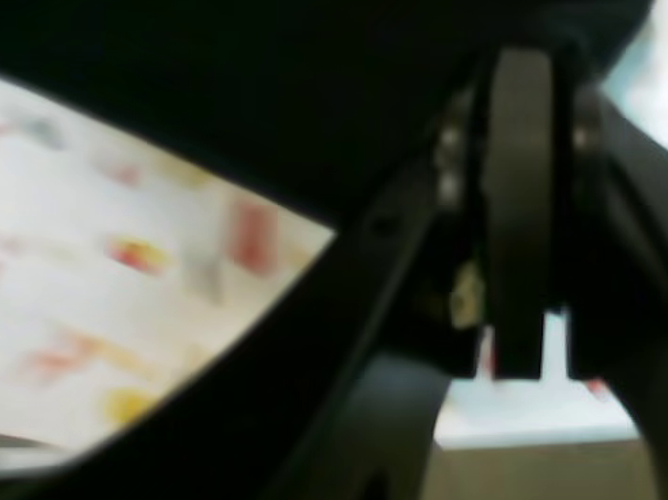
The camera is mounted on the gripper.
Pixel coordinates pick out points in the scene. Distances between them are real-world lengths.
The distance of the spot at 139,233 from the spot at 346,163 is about 7.0cm.
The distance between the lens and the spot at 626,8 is 14.6cm.
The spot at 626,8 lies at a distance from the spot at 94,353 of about 17.2cm.
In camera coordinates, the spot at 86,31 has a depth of 17.6cm.
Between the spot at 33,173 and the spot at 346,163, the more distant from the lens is the spot at 33,173.
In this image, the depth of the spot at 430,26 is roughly 15.2cm.
